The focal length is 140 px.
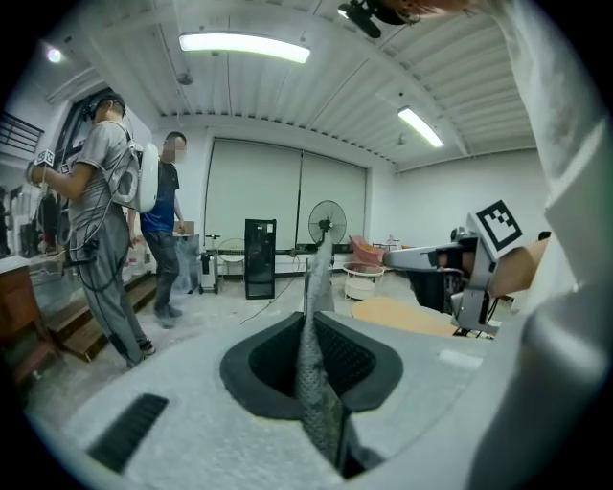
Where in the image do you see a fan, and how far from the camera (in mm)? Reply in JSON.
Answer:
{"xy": [327, 223], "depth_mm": 2441}

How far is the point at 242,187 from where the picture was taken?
251.6 cm

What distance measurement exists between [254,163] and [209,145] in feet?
2.992

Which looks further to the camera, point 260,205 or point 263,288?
point 260,205

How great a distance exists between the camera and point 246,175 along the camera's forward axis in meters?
2.515

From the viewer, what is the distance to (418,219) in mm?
3158

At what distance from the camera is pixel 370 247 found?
9.950 feet

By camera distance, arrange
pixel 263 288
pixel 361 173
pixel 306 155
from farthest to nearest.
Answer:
pixel 361 173
pixel 306 155
pixel 263 288

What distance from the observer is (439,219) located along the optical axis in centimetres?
265.6

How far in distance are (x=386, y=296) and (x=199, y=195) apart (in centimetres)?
348.4

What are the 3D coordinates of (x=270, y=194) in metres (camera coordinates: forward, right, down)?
(2.736, -0.714, -0.922)

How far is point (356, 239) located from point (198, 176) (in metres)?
3.372

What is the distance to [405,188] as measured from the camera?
11.282ft

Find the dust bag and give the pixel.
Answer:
(316, 378)

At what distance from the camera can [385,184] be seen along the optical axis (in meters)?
3.510

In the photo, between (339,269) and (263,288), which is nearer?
(263,288)

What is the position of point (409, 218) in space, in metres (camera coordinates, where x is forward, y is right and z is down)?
(3.376, 2.754, -0.606)

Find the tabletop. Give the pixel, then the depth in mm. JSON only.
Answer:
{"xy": [401, 314], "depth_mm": 843}

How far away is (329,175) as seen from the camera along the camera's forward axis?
10.340 feet

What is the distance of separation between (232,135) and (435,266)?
3329mm
